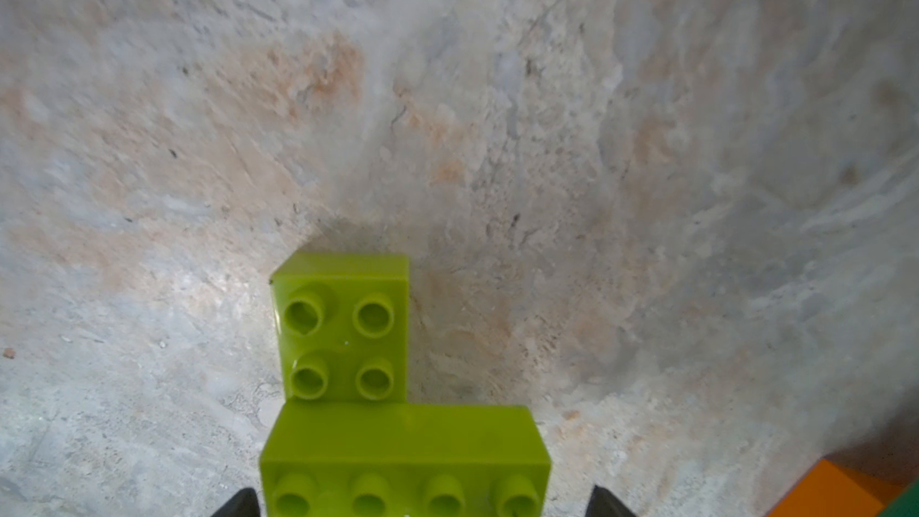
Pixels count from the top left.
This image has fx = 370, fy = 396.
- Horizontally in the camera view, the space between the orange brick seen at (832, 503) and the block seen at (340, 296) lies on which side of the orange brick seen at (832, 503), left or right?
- left
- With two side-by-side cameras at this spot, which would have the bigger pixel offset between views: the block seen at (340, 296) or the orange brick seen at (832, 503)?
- the block
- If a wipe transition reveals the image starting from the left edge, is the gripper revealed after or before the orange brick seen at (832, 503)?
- before
